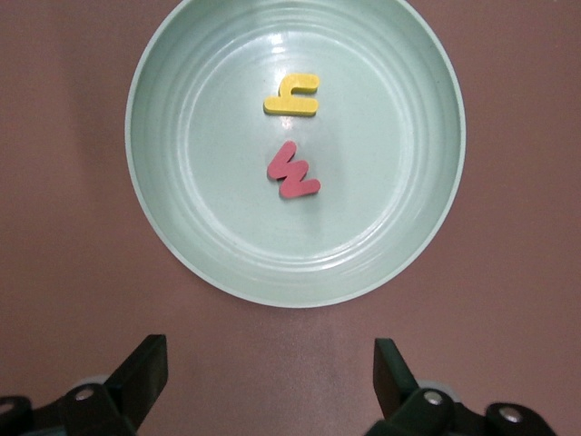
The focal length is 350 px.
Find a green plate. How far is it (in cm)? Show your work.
Pixel: (182, 245)
Edge pixels: (126, 153), (464, 153)
Size in the image = 464 − 126 = 338 px
Real size ≈ 19.7 cm
Depth = focal length × real size / size in the image = 350 × 19.7 / 338 = 20.4 cm
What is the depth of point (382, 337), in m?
0.25
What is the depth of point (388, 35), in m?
0.22
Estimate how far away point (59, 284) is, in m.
0.23
